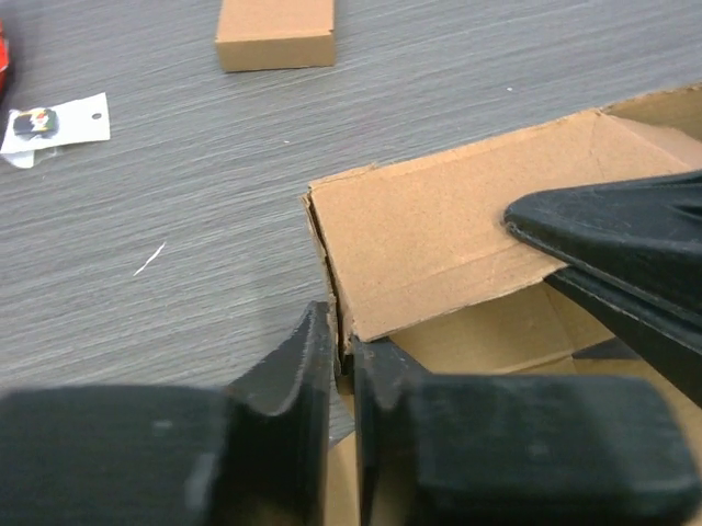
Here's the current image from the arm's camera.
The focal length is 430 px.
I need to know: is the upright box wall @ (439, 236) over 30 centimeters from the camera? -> No.
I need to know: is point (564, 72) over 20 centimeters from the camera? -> Yes.
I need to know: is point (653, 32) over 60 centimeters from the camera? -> No.
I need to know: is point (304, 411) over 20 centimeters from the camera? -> No.
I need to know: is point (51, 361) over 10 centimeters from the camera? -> Yes.
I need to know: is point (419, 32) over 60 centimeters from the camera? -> No.
